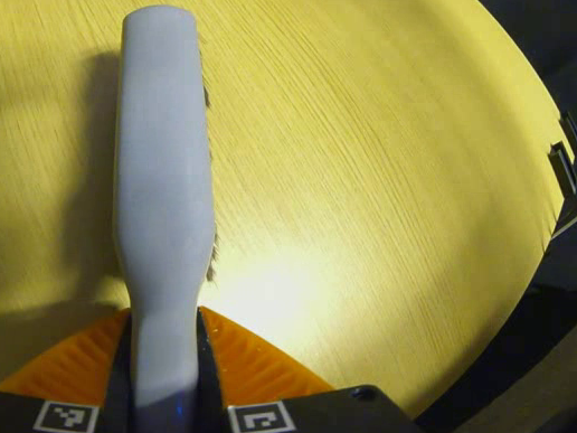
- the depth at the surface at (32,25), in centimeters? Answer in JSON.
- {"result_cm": 13.7}
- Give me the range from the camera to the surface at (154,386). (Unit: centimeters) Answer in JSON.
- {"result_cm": 9.6}
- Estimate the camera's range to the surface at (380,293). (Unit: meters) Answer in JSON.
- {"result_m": 0.215}
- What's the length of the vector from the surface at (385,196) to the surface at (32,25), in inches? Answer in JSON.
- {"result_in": 9.8}
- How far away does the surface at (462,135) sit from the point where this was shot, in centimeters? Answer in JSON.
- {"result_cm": 29.1}
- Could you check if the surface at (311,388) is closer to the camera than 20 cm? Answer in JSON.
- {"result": true}
